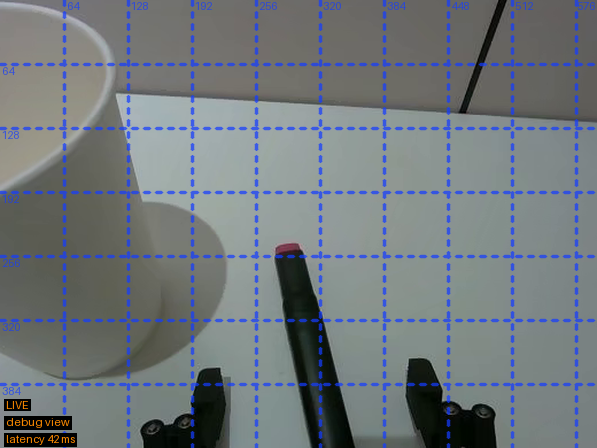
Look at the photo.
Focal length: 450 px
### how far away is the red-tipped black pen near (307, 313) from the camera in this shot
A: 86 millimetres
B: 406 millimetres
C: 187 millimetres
C

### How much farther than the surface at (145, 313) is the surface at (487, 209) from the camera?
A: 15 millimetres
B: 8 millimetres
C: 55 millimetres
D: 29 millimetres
C

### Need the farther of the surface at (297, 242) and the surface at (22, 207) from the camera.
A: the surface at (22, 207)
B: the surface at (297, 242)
B

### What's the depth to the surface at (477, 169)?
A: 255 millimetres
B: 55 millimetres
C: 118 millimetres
A

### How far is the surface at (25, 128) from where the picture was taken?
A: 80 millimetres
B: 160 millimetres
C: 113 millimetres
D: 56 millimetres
B

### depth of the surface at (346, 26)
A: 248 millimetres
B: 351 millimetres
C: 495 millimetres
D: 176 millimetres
A

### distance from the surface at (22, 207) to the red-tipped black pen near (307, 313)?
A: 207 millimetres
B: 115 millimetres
B

